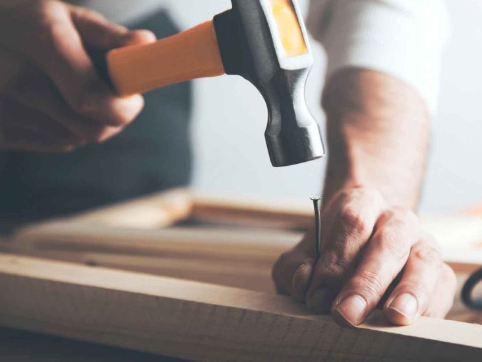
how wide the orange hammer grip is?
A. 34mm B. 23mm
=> A
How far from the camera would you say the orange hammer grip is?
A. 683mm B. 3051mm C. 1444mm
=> A
